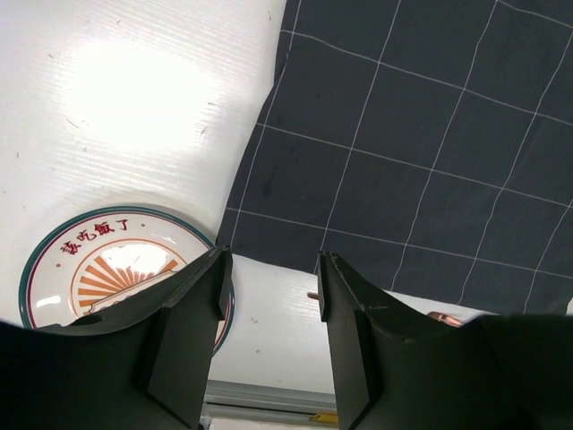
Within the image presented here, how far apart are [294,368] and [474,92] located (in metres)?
0.371

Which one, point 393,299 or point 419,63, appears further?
point 419,63

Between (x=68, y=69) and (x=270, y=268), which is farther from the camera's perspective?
(x=270, y=268)

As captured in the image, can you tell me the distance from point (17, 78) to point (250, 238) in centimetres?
24.9

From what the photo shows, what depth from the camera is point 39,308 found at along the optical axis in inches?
13.37

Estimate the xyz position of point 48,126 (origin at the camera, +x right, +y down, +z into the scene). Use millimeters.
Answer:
(-213, -82, 311)

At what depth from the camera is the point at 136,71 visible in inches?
12.31

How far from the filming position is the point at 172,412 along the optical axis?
87 millimetres

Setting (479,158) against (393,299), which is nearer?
(393,299)

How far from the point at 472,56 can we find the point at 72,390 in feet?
1.387

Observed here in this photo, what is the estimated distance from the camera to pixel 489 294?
1.449ft

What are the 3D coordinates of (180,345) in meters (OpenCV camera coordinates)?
(-0.028, 0.034, 0.092)

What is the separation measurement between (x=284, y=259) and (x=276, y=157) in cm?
10.9

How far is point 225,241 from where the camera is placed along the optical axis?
0.362 m

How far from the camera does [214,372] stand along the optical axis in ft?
1.327

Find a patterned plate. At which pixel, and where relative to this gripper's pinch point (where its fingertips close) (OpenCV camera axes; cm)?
(89,260), offset (-18.7, 2.5, 19.4)

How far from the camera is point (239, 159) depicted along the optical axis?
0.348m

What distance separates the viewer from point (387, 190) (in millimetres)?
381
